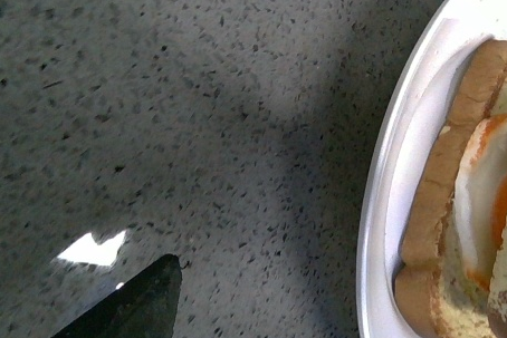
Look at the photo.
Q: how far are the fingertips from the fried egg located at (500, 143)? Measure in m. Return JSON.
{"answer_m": 0.114}

